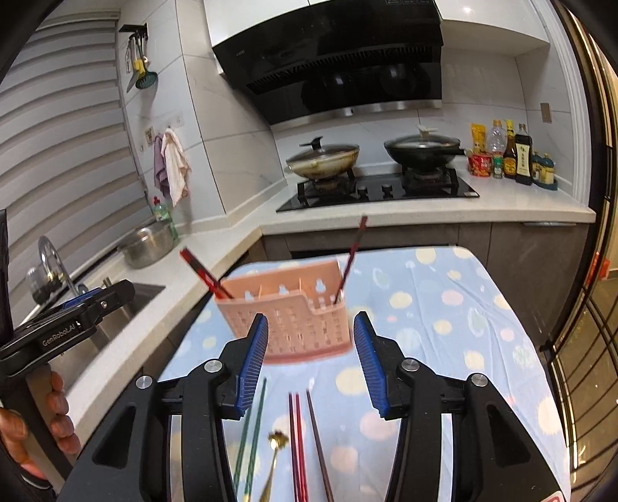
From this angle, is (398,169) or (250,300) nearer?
(250,300)

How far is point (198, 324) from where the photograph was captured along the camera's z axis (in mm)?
508

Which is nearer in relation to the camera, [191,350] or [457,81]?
[191,350]

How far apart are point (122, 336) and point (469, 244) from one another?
1.02 m

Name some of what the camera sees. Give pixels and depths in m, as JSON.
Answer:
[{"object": "pink slotted utensil holder", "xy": [294, 314], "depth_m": 0.327}, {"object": "dark chopstick", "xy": [318, 443], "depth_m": 0.238}, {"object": "gold spoon", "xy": [275, 441], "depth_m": 0.241}]

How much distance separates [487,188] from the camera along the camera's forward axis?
2.380 feet

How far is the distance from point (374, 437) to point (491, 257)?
71.0 cm

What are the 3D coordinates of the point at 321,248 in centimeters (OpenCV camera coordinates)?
(4.3, -1.0, 83.9)

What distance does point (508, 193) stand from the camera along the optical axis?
647 mm

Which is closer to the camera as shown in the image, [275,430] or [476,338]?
[275,430]

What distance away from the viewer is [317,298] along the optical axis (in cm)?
38.4

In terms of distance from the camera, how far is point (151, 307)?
1.671 feet

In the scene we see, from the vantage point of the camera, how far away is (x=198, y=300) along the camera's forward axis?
0.57m

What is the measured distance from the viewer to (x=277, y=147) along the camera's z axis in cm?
129.3

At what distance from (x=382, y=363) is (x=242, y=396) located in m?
0.05

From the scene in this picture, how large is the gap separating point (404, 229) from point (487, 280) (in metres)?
0.33

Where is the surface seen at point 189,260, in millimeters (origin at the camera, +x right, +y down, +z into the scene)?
(-169, 12, 313)

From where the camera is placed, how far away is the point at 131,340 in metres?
0.40
